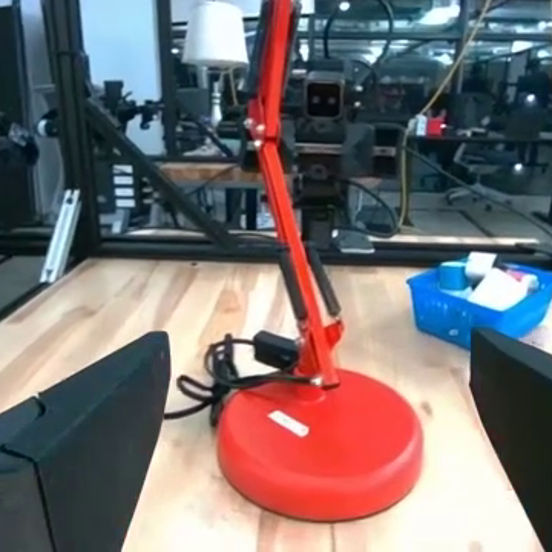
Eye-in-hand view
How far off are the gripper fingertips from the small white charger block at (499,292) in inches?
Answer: 17.3 inches
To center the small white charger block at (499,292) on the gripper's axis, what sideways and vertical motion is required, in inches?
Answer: 8.0 inches to the right, 5.4 inches down
